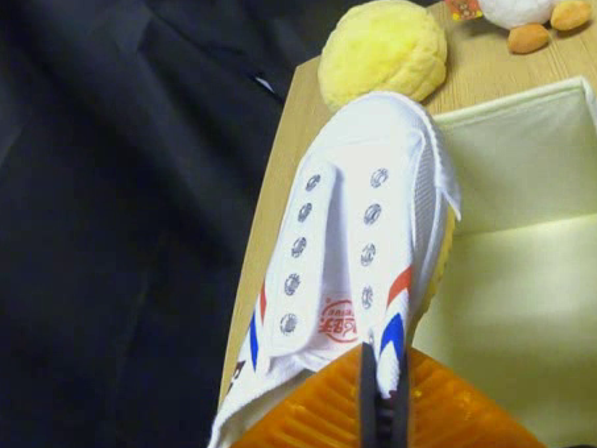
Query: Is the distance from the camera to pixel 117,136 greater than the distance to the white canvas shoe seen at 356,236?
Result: yes
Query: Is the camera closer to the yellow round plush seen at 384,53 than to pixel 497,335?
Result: no
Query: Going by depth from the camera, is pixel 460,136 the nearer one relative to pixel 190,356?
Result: yes
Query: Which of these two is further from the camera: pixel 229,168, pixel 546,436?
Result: My answer is pixel 229,168.
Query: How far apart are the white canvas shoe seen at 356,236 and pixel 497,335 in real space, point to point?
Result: Around 203 mm, point to point.
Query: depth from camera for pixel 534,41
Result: Close to 381 mm.
